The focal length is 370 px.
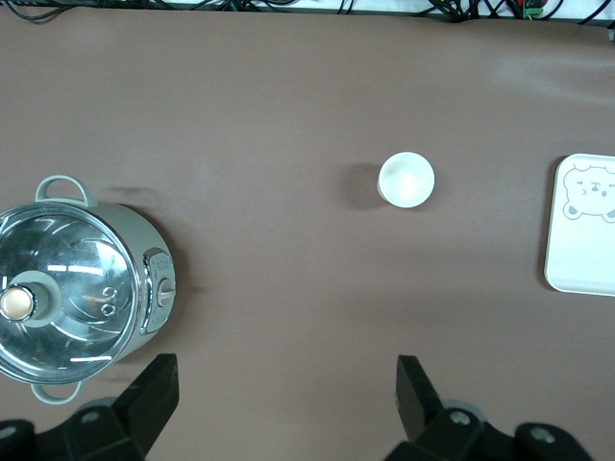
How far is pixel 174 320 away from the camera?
614 mm

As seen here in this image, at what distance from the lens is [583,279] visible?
0.594m

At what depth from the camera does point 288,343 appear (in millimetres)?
612

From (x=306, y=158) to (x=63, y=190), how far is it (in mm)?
400

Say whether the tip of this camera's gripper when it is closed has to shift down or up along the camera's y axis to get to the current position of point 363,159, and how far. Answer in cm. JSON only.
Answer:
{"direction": "up", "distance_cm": 18.3}

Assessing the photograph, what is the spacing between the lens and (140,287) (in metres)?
0.481

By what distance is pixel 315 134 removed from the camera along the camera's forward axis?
60.1cm

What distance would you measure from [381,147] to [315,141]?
10.7cm

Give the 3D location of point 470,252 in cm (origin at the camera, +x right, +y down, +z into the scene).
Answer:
(25.9, 2.8, 60.2)

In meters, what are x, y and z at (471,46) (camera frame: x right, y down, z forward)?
(0.258, -0.301, 0.591)

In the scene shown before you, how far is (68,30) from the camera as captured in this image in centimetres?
60.2

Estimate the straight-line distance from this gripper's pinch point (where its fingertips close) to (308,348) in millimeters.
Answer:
464

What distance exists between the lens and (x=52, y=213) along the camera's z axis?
1.610 ft

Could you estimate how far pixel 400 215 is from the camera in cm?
60.3

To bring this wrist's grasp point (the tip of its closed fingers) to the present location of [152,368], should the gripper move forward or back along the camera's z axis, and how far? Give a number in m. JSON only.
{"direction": "back", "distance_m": 0.027}

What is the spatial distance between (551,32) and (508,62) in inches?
3.19

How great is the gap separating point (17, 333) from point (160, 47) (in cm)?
47.9

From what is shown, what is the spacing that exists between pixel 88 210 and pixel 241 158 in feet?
0.769

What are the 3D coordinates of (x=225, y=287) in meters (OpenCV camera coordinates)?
(-0.140, 0.087, 0.611)

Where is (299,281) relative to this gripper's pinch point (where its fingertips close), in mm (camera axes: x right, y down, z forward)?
(-8, 15, 444)

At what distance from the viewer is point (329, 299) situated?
0.608 meters

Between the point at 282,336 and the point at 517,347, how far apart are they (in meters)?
0.384
